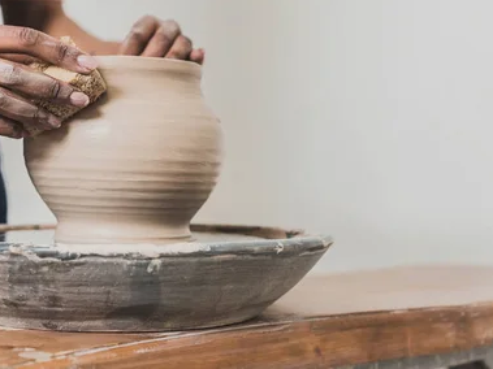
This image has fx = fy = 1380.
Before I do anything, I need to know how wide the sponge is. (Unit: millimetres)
approx. 73 millimetres

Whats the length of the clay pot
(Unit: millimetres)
approx. 185 millimetres

